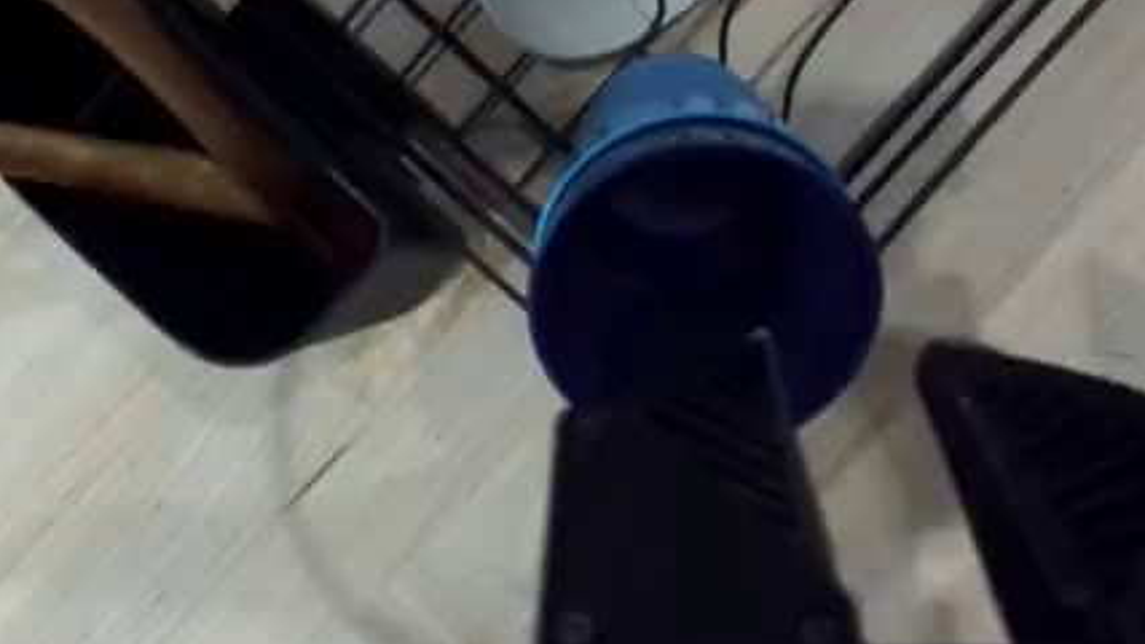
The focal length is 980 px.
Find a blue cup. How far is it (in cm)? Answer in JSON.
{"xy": [701, 261], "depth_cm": 27.9}
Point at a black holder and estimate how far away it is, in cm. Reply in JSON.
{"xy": [151, 221], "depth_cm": 24.7}
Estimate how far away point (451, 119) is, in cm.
34.1
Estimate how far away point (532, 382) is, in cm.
34.1
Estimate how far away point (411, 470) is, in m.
0.341
